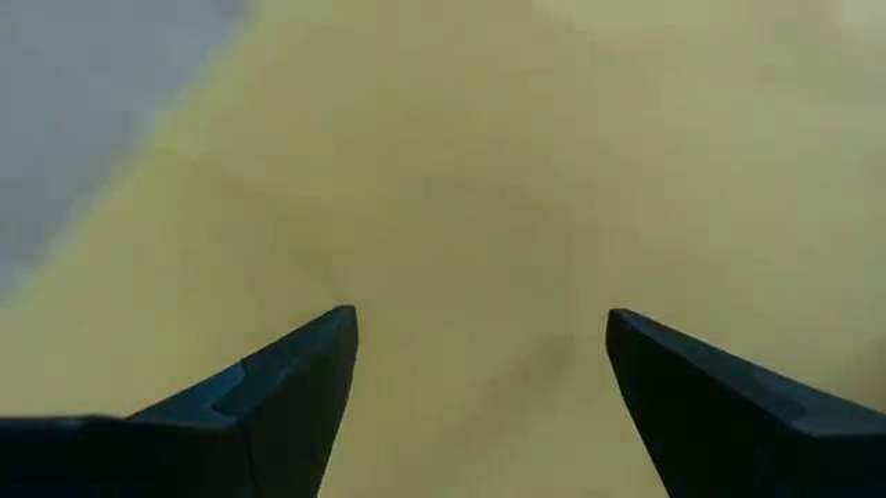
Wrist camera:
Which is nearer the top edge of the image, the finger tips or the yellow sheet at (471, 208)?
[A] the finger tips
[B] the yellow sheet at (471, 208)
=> [B] the yellow sheet at (471, 208)
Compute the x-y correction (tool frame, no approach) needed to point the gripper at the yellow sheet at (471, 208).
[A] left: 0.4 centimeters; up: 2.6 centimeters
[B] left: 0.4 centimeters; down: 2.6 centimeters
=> [A] left: 0.4 centimeters; up: 2.6 centimeters
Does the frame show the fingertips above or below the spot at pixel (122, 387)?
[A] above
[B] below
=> [A] above
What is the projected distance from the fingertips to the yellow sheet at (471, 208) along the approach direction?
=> 1.3 centimeters
